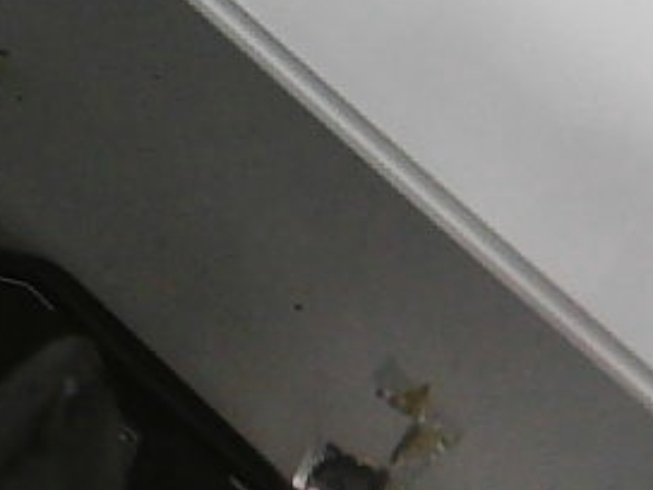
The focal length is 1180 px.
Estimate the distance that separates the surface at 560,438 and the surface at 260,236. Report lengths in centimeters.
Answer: 33.4 cm.
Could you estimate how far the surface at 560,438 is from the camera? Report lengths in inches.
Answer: 43.0 in.
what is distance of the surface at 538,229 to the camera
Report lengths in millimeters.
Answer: 426 mm.
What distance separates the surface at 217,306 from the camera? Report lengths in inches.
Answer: 44.5 in.
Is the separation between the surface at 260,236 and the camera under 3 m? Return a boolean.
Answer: True
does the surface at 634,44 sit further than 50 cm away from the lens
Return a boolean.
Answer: False
